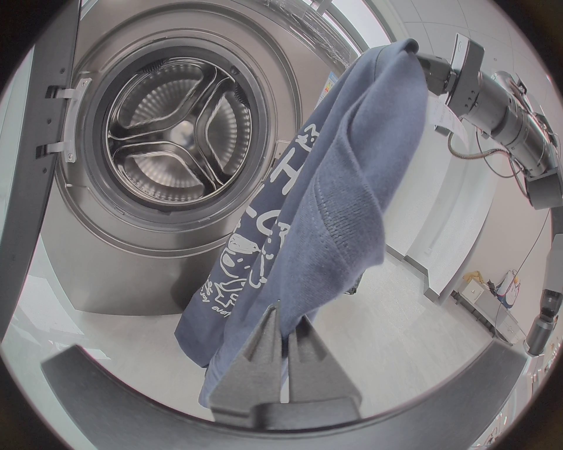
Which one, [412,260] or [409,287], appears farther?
[412,260]

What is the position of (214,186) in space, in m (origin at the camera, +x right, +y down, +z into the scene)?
(-0.252, -0.142, 0.535)

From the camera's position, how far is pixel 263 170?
0.969 feet

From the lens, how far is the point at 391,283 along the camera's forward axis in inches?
42.42

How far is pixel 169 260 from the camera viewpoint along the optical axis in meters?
0.267

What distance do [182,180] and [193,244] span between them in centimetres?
30.7

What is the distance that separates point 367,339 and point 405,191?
210.4cm

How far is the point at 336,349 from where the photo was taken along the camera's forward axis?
43.5 cm

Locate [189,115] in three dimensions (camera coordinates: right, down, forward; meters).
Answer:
(-0.284, -0.338, 0.363)

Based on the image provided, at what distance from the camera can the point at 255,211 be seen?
0.154 m

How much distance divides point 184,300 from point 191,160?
0.432m

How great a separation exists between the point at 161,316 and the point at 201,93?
686 mm

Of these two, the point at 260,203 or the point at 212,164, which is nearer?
the point at 260,203

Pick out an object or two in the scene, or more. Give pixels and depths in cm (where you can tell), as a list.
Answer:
- shirt [340, 193]
- drum [176, 131]: 36.7 cm

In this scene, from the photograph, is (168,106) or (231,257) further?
(168,106)

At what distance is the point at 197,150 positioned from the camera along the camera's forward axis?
0.432 m

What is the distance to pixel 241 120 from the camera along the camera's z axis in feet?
1.544

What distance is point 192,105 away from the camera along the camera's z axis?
1.153 ft
